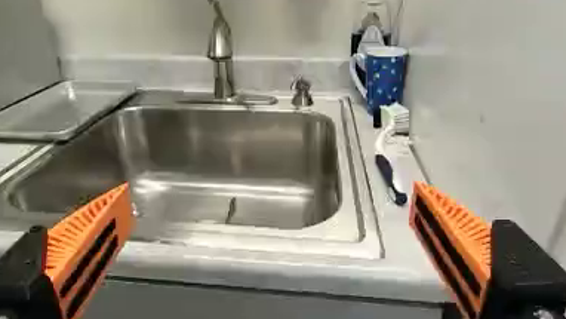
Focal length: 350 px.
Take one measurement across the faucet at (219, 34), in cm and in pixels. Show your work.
Actual size ≈ 23.1 cm
Opposite edges: (218, 0), (222, 98)
Size in pixels = √((222 - 218)² + (98 - 0)²) = 98 px
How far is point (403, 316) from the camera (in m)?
0.422
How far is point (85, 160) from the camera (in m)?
0.750
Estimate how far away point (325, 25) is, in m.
0.912
